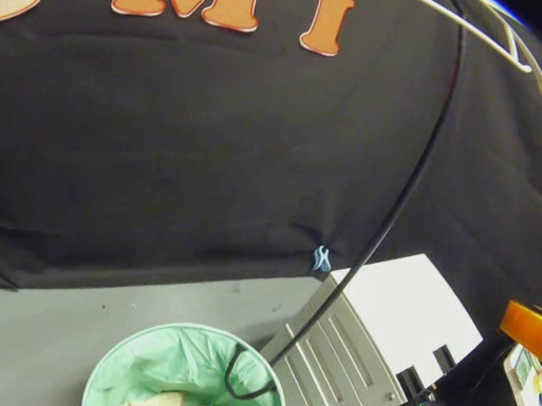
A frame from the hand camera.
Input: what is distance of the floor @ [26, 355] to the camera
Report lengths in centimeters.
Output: about 77.0 cm
